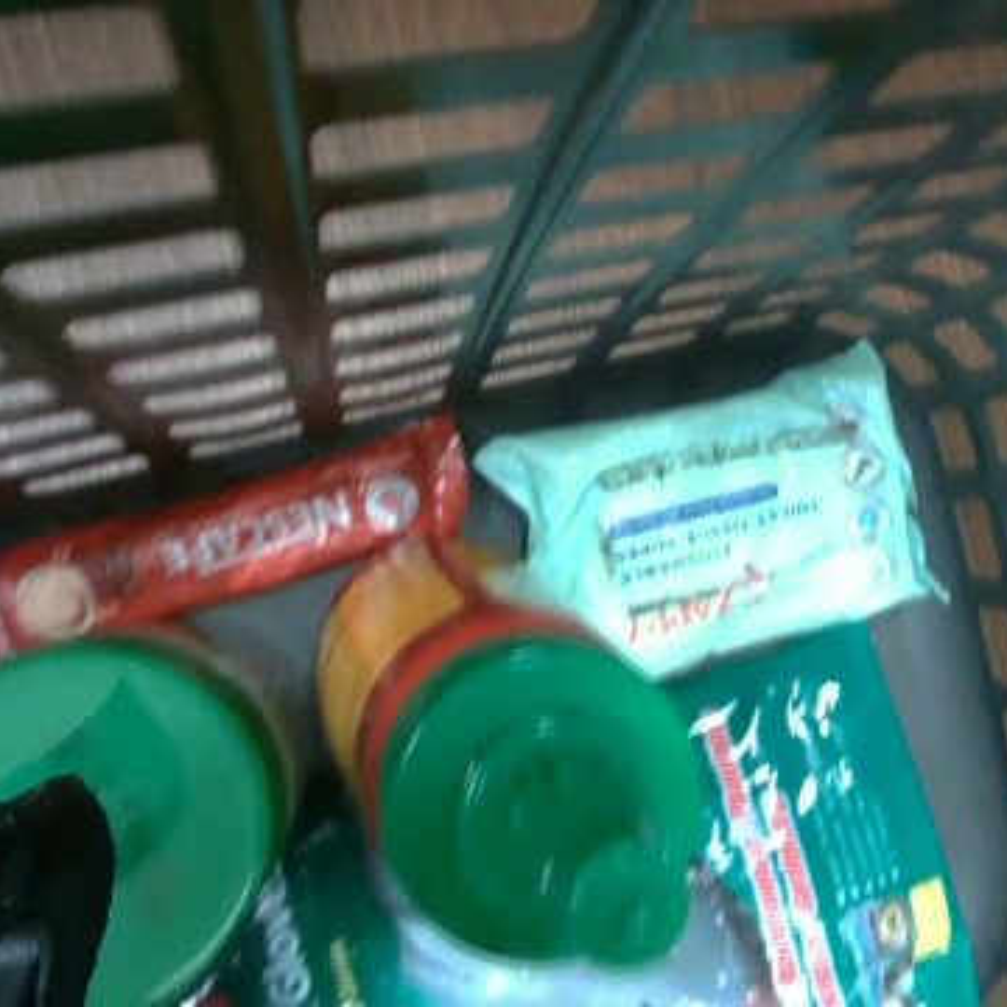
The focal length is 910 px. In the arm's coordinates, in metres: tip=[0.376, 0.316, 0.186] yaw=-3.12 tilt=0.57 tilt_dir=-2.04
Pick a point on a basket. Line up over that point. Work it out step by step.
Basket: at (152, 239)
Spot straight below the gripper: (534, 742)
Offset right in the image ≈ -0.050 m
Offset up in the image ≈ 0.064 m
Image right, in the arm's axes = (cos(yaw), sin(yaw)) = (cos(-3.12), sin(-3.12)) = (-1.000, -0.022)
Image up, in the arm's axes = (-sin(yaw), cos(yaw)) = (0.022, -1.000)
Move = offset right * image right + offset up * image up = -0.050 * (-1.000, -0.022) + 0.064 * (0.022, -1.000) = (0.051, -0.063) m
Target = tip + move = (0.376, 0.316) + (0.051, -0.063) = (0.427, 0.253) m
Distance to move = sqrt(0.051^2 + (-0.063)^2) = 0.081 m
Lined up to begin with (within 0.02 m)? 0.081 >= 0.02, so no
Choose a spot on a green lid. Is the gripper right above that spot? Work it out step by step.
Green lid: at (544, 784)
Spot straight below the gripper: (534, 742)
Offset right in the image ≈ 0.002 m
Offset up in the image ≈ -0.005 m
Image right, in the arm's axes = (cos(yaw), sin(yaw)) = (cos(-3.12), sin(-3.12)) = (-1.000, -0.022)
Image up, in the arm's axes = (-sin(yaw), cos(yaw)) = (0.022, -1.000)
Move = offset right * image right + offset up * image up = 0.002 * (-1.000, -0.022) + (-0.005) * (0.022, -1.000) = (-0.002, 0.005) m
Target = tip + move = (0.376, 0.316) + (-0.002, 0.005) = (0.374, 0.321) m
Distance to move = sqrt((-0.002)^2 + 0.005^2) = 0.005 m
Lined up (within 0.02 m)? 0.005 < 0.02, so yes
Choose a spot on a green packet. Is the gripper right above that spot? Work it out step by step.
Green packet: at (823, 857)
Spot straight below the gripper: (534, 742)
Offset right in the image ≈ 0.107 m
Offset up in the image ≈ -0.059 m
Image right, in the arm's axes = (cos(yaw), sin(yaw)) = (cos(-3.12), sin(-3.12)) = (-1.000, -0.022)
Image up, in the arm's axes = (-sin(yaw), cos(yaw)) = (0.022, -1.000)
Move = offset right * image right + offset up * image up = 0.107 * (-1.000, -0.022) + (-0.059) * (0.022, -1.000) = (-0.108, 0.057) m
Target = tip + move = (0.376, 0.316) + (-0.108, 0.057) = (0.268, 0.373) m
Distance to move = sqrt((-0.108)^2 + 0.057^2) = 0.122 m
Lined up (within 0.02 m)? 0.122 >= 0.02, so no
